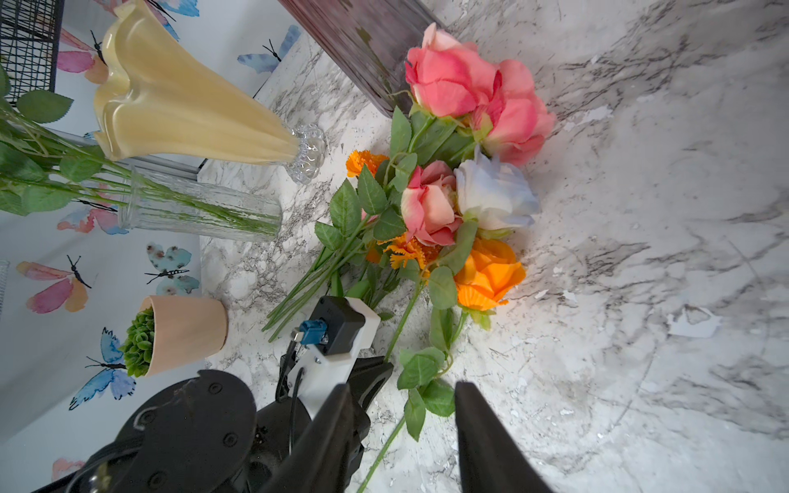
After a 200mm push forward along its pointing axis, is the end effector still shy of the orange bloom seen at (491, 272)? No
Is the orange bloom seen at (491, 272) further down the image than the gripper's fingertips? No
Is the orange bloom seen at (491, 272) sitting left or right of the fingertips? Right
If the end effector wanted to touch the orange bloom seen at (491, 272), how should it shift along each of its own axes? Right by 71mm, down by 25mm and forward by 119mm
